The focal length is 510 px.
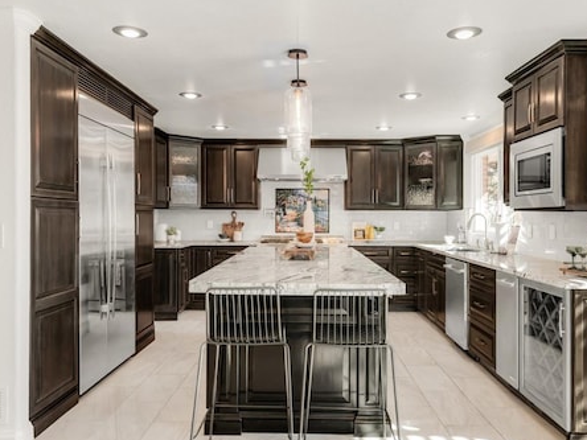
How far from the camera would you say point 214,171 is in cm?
733

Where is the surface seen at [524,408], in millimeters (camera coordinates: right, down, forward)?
(1573, 1288, 3428)

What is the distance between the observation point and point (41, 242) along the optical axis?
314cm

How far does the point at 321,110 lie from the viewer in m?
5.29

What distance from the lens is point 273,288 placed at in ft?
8.60

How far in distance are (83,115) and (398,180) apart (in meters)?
4.63

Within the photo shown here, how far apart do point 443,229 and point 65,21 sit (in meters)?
5.95

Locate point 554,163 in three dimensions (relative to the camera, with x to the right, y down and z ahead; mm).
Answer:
(1753, -382, 3380)

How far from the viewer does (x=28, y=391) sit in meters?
3.01

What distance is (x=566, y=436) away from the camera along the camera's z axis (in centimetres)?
281

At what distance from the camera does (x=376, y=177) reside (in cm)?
728

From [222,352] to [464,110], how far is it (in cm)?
369

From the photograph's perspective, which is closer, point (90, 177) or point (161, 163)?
point (90, 177)

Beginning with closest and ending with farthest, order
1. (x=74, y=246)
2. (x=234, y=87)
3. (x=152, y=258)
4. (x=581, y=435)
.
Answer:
(x=581, y=435) → (x=74, y=246) → (x=234, y=87) → (x=152, y=258)

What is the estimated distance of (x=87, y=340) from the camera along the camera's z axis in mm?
3796

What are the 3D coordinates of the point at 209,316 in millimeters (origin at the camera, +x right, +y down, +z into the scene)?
(-499, 576, 3070)

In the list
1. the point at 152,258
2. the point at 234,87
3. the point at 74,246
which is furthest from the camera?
the point at 152,258

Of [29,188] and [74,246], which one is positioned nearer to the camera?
[29,188]

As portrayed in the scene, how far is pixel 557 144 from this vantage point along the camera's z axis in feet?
11.0

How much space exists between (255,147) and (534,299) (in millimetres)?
4827

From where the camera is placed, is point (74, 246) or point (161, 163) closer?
point (74, 246)

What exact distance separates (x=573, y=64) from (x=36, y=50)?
3315 mm

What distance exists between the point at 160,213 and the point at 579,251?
5784mm
